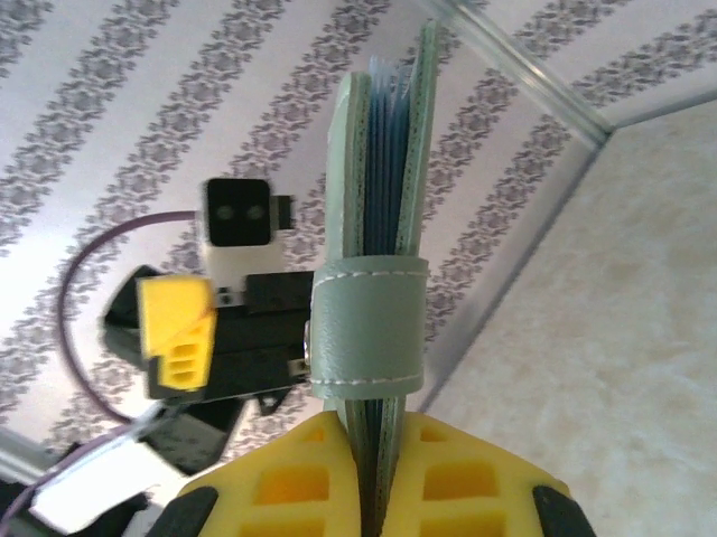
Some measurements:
- From where this photo was taken, how far away is the spot at [443, 312]? No need to be exact.
- Approximately 812 millimeters
- For this image, determine the depth of the spot at [29, 232]. No need to be exact.
- Approximately 690 millimeters
- Need depth of the spot at [624, 245] from the camera. No need to be exact.
- Approximately 564 millimeters
- Distance to the spot at [443, 370] exceeds distance to the spot at [542, 26] by how much? No need to be exact.
- Approximately 132 millimeters
- distance from camera to the spot at [355, 272]? No need to be exact.
- Approximately 75 millimeters
- Can you tell how far the spot at [398, 420] is from the camera? No need to be exact.
- Approximately 76 millimeters
- How much distance lies between the spot at [443, 370] and the spot at [443, 312], point to point? No need to be exact.
- Approximately 110 millimeters
